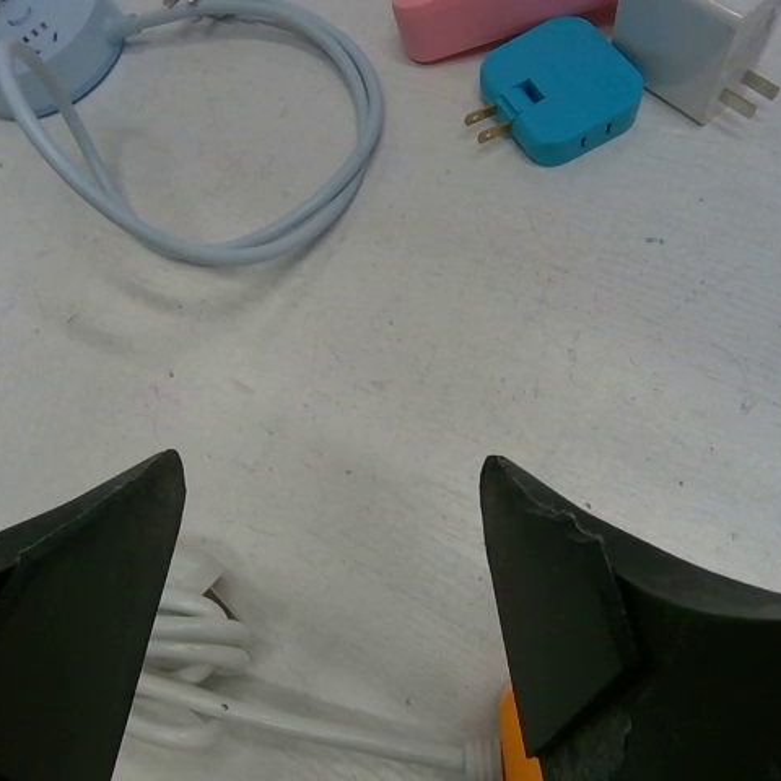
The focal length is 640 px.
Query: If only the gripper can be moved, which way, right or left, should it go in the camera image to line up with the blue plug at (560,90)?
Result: right
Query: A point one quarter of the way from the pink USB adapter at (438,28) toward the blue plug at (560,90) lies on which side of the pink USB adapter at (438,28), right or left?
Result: right
